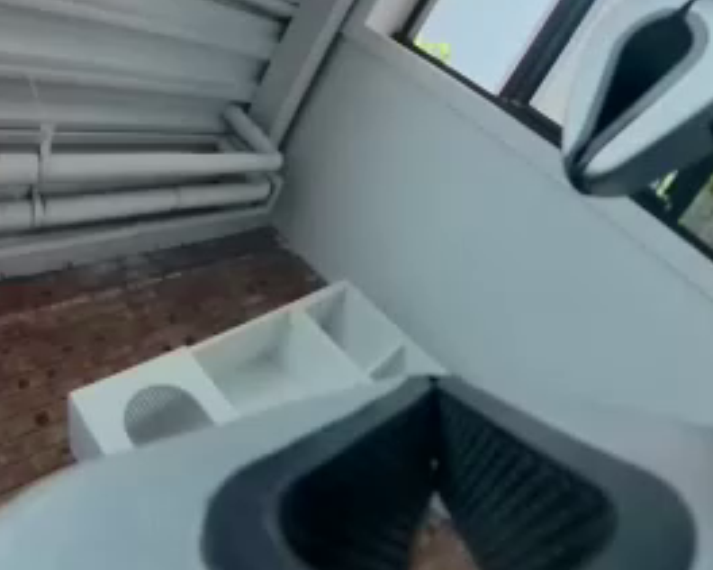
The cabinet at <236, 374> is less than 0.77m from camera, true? nope
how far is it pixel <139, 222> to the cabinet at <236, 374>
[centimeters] around 68.1cm
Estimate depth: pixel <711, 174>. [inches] around 48.1in
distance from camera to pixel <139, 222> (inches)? around 58.7in
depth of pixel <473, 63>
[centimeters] around 164.3cm
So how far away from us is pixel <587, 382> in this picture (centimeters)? around 149.1cm
